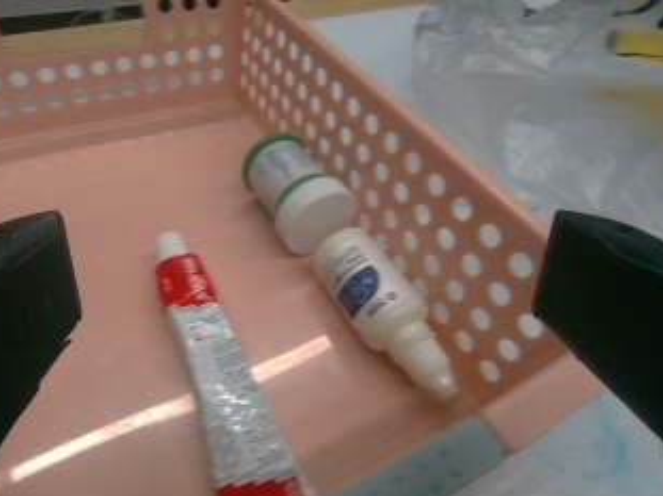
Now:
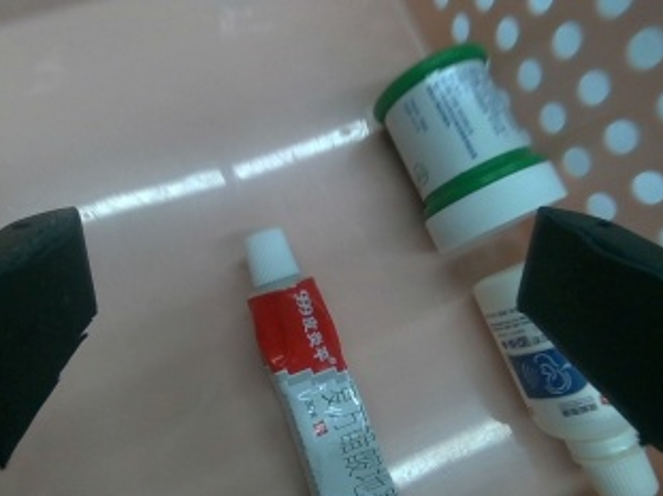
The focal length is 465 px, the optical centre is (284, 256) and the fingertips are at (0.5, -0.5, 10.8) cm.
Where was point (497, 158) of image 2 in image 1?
[303, 177]
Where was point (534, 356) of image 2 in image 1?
[346, 285]
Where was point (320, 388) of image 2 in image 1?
[199, 314]
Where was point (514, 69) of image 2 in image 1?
[318, 146]
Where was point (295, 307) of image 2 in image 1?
[183, 267]
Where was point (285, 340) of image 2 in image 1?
[176, 287]
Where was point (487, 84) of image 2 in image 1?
[297, 148]
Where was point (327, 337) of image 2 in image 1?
[206, 286]
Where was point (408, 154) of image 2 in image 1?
[261, 193]
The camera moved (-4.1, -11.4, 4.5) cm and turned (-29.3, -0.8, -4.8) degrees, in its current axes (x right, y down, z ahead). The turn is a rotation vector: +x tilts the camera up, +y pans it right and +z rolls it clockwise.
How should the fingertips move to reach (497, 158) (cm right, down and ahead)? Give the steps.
In image 1: (303, 177)
Lens distortion: small
Corrected for the turn = (303, 177) rotated by (29.3, 0.8, 4.8) degrees = (336, -117)
Parallax in y = -117 − 158 = -275 px
Pixels from centre = -117 − 256 = -373 px
Depth = (focal length × move down − pixels from centre × move ahead) ÷ parallax = (465 × (-11.4) − (-373) × 4.5) ÷ (-275) = (-5301 − (-1678.5)) ÷ (-275) = -3622.5 ÷ (-275) = 13.2 cm
Right of the camera = (x − centre x) × depth ÷ focal length = (497 − 284) × 13.2 ÷ 465 = 6.0 cm
Down from the camera = (y − centre y) × depth ÷ focal length = (158 − 256) × 13.2 ÷ 465 = -2.8 cm
Offset = (right, down, depth) − fingertips = (6.0, -2.8, 13.2) − (0.5, -0.5, 10.8) = (5.5, -2.3, 2.4) cm
Between the fingers? no
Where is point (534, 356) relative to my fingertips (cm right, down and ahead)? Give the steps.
In image 1: (346, 285)
Lens distortion: small
Corrected for the turn = (346, 285) rotated by (29.3, 0.8, 4.8) degrees = (368, 38)
Parallax in y = 38 − 356 = -318 px
Pixels from centre = 38 − 256 = -218 px
Depth = (focal length × move down − pixels from centre × move ahead) ÷ parallax = (465 × (-11.4) − (-218) × 4.5) ÷ (-318) = (-5301 − (-981)) ÷ (-318) = -4320 ÷ (-318) = 13.6 cm
Right of the camera = (x − centre x) × depth ÷ focal length = (534 − 284) × 13.6 ÷ 465 = 7.3 cm
Down from the camera = (y − centre y) × depth ÷ focal length = (356 − 256) × 13.6 ÷ 465 = 2.9 cm
Offset = (right, down, depth) − fingertips = (7.3, 2.9, 13.6) − (0.5, -0.5, 10.8) = (6.8, 3.4, 2.8) cm
Between the fingers? no
